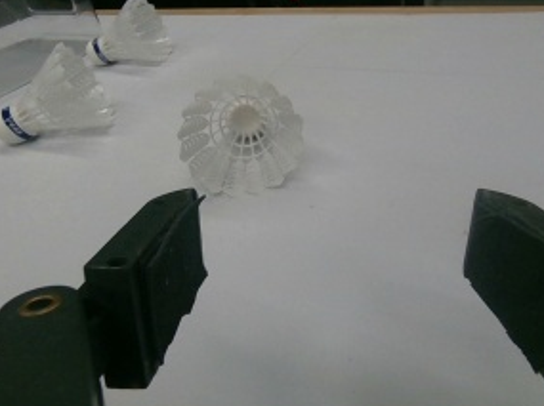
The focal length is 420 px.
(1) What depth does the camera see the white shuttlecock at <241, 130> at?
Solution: 22.8cm
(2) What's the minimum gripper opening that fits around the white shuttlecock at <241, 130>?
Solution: 6.3cm
